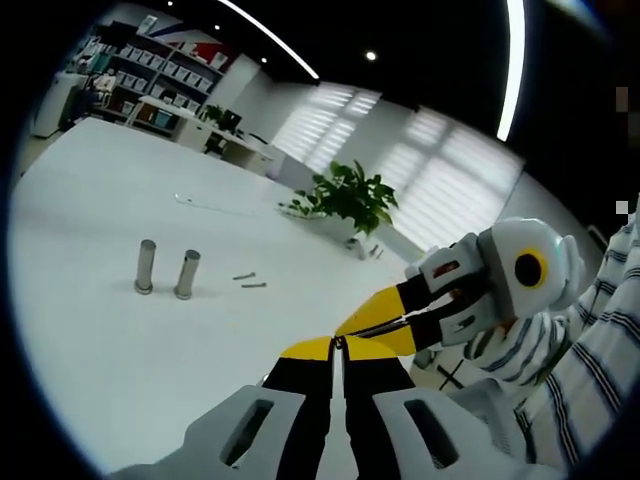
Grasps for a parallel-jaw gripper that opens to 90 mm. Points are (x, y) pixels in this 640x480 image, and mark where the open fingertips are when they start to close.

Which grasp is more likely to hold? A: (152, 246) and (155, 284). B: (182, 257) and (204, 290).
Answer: B

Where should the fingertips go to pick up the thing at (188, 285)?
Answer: [[172, 268], [202, 280]]

